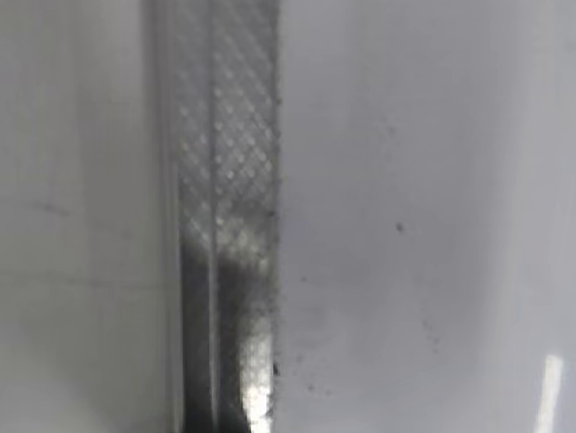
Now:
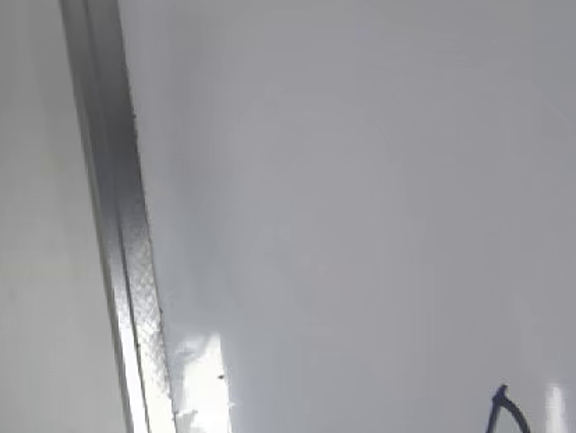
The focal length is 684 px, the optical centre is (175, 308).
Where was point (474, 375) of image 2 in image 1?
out of view
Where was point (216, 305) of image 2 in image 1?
[406, 336]
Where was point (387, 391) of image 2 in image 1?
out of view
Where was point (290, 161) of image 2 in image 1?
out of view
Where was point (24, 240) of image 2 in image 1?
[21, 169]
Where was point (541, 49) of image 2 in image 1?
out of view
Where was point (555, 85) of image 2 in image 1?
out of view
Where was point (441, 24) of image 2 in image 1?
out of view
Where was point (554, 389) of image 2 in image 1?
out of view
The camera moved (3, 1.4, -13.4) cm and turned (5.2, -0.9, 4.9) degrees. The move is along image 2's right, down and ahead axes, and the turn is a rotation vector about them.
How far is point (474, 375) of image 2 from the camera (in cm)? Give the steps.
In image 1: out of view, so can't triangulate
Estimated depth ≈ 28.4 cm
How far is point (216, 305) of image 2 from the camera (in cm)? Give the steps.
In image 1: (406, 336)
Lens distortion: small
Corrected for the turn = (406, 336) rotated by (-5.2, 0.9, -4.9) degrees = (424, 378)
Disparity in x = 424 − 216 = 208 px
Pixels from centre = 424 − 175 = 249 px
Depth = (focal length × move right − pixels from centre × move ahead) ÷ disparity = (684 × 3 − 249 × (-13.4)) ÷ 208 = (2052 − (-3336.6)) ÷ 208 = 5388.6 ÷ 208 = 25.9 cm
